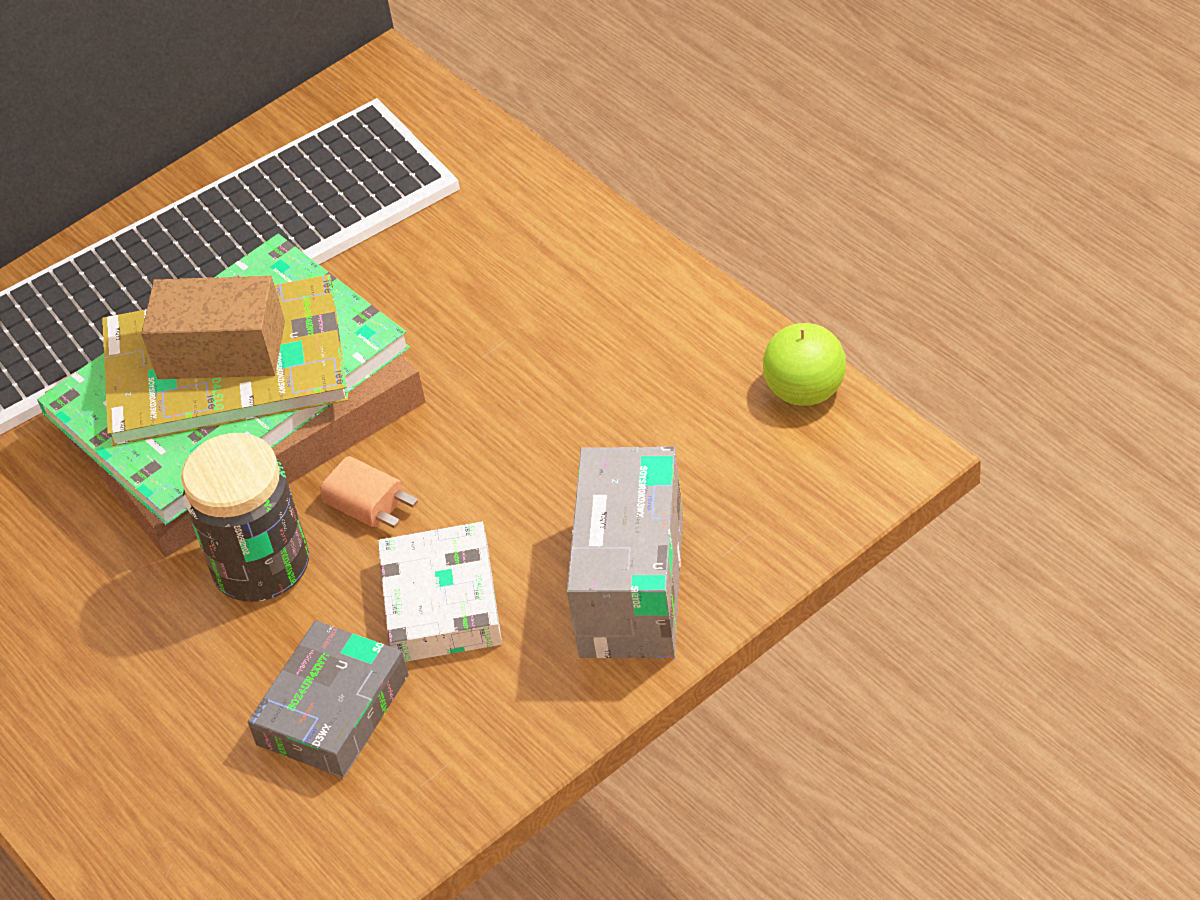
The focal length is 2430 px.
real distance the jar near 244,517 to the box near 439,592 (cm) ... 14
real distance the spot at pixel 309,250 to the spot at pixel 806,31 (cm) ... 122
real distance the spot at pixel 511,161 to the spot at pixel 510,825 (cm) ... 63
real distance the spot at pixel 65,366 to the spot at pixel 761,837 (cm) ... 80
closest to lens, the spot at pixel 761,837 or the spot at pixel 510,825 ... spot at pixel 510,825
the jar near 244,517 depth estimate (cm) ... 165
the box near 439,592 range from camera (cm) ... 168
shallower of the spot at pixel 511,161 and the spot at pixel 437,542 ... spot at pixel 437,542
